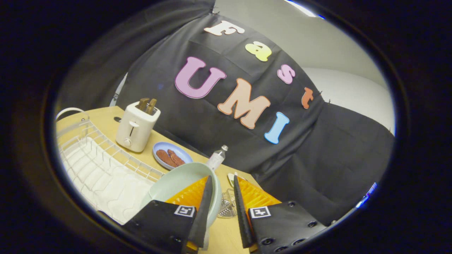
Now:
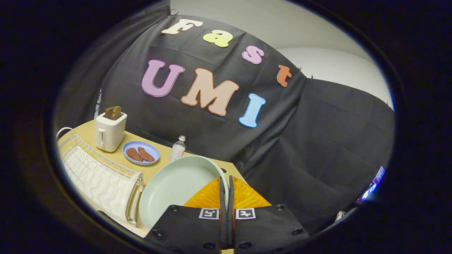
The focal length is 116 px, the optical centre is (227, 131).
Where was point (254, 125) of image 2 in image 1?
[276, 141]
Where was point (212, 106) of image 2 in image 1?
[244, 118]
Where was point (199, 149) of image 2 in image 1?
hidden
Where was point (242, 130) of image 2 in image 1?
[265, 145]
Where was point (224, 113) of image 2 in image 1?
[252, 127]
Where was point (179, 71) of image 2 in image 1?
[220, 76]
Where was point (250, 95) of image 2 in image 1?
[278, 113]
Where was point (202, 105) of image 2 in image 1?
[236, 116]
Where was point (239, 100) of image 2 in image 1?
[268, 116]
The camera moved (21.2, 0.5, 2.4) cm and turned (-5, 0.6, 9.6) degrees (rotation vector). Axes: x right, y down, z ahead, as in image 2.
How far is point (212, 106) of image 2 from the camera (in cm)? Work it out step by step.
Same point in image 1: (244, 118)
Lens distortion: too large to triangulate
Depth by eye ~ 85.3 cm
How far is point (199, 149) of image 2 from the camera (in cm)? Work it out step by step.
Same point in image 1: hidden, so can't triangulate
Depth by eye ~ 90.0 cm
